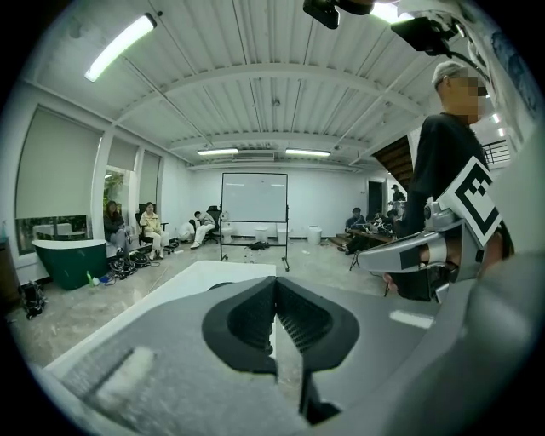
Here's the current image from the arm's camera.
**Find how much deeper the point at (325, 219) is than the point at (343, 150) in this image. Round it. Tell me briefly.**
Approximately 1.0 m.

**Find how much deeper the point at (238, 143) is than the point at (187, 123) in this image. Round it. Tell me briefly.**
Approximately 1.1 m.

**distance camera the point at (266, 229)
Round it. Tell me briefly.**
3.6 m, roughly.

